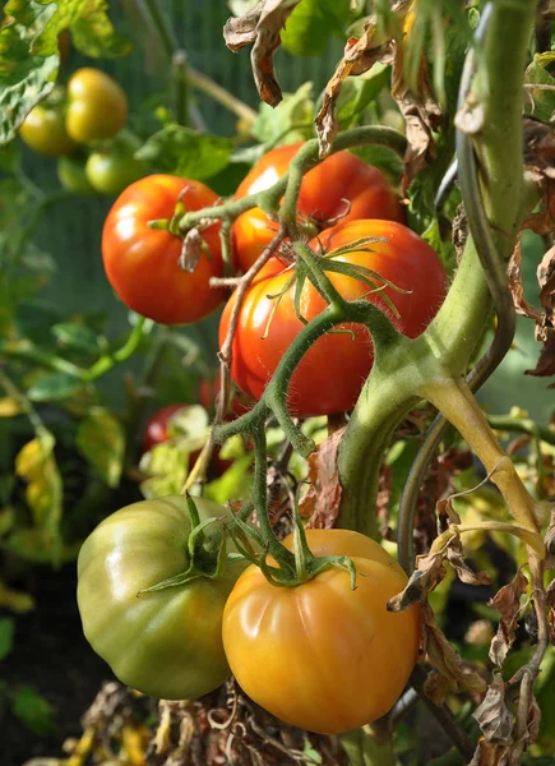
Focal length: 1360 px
The length of the sunlit tomato at column 332, row 350 is about 8.7 cm.
Measured across, the yellow-orange tomato at column 322, row 645 comes to 6.6 cm.
Side to side, the width of the green unripe tomato at column 158, row 618 is about 7.1 cm.
